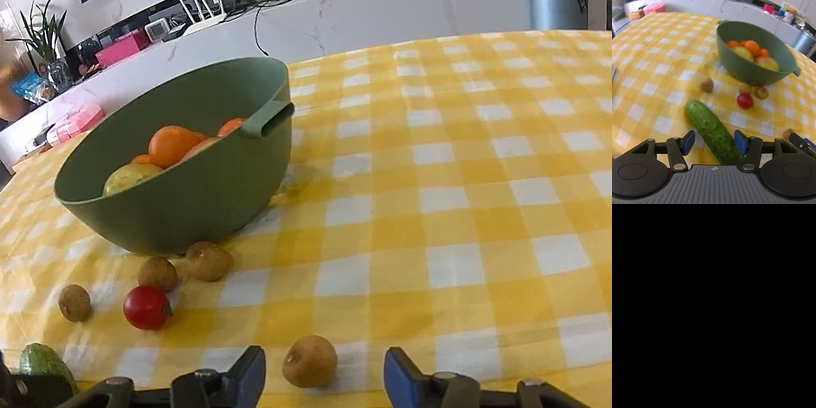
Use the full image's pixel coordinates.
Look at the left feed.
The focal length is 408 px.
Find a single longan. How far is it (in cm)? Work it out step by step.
Pixel: (310, 361)
Endpoints: (283, 361), (337, 361)
Apparent size = 337 − 283 = 54 px
Physical size ≈ 2.5 cm
Depth = focal length × physical size ÷ apparent size = 408 × 2.5 ÷ 54 = 18.9 cm
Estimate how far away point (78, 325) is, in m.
0.255
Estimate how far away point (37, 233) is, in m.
0.376
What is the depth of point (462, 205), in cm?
23.9
